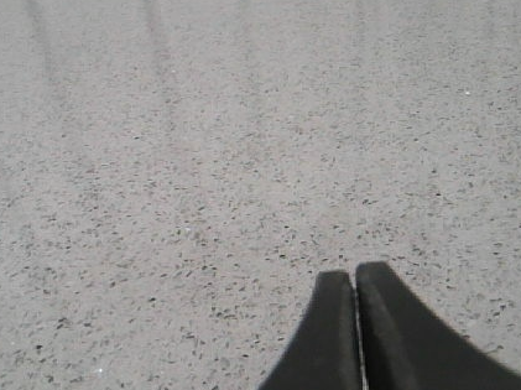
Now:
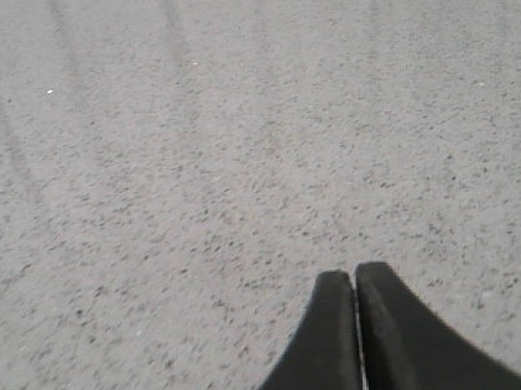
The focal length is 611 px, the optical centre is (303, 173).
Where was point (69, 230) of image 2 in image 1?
[33, 254]
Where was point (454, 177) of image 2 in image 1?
[439, 193]
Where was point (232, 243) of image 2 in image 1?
[204, 267]
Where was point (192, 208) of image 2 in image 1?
[164, 228]
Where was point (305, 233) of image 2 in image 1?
[282, 255]
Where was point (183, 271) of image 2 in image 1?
[152, 300]
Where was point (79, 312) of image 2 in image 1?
[39, 347]
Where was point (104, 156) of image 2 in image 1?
[74, 172]
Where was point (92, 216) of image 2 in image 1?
[58, 237]
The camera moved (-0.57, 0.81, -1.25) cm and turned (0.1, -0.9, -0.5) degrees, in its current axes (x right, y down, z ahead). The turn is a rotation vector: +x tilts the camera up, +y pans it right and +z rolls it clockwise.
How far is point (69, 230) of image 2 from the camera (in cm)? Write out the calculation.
Same point in image 1: (33, 254)
Lens distortion: small
With the camera's turn undone = (33, 254) rotated by (-0.1, 0.9, 0.5) degrees = (44, 252)
Shift in x = 44 − 69 = -25 px
Pixels from centre = 44 − 303 = -259 px
Depth = (focal length × move right − pixels from centre × move ahead) ÷ shift = (611 × (-0.57) − (-259) × (-1.25)) ÷ (-25) = (-348.27 − 323.75) ÷ (-25) = -672.02 ÷ (-25) = 26.9 cm
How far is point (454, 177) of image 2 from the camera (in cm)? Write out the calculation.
Same point in image 1: (439, 193)
Lens distortion: small
With the camera's turn undone = (439, 193) rotated by (-0.1, 0.9, 0.5) degrees = (449, 195)
Shift in y = 195 − 177 = 18 px
Pixels from centre = 195 − 173 = 22 px
Depth = (focal length × move down − pixels from centre × move ahead) ÷ shift = (611 × 0.81 − 22 × (-1.25)) ÷ 18 = (494.91 − (-27.5)) ÷ 18 = 522.41 ÷ 18 = 29.0 cm
